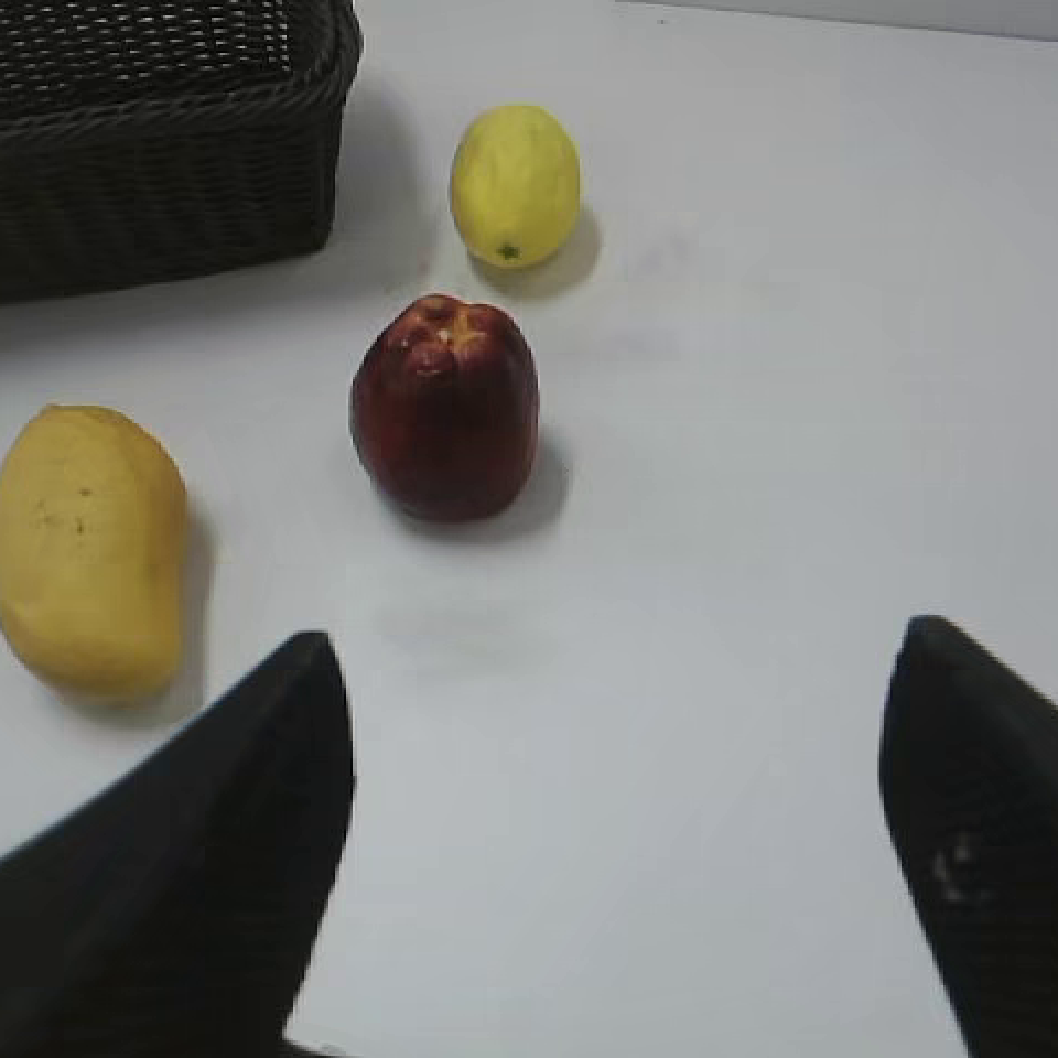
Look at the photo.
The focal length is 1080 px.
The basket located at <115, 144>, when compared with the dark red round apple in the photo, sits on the left.
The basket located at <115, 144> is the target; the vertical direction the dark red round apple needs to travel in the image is up.
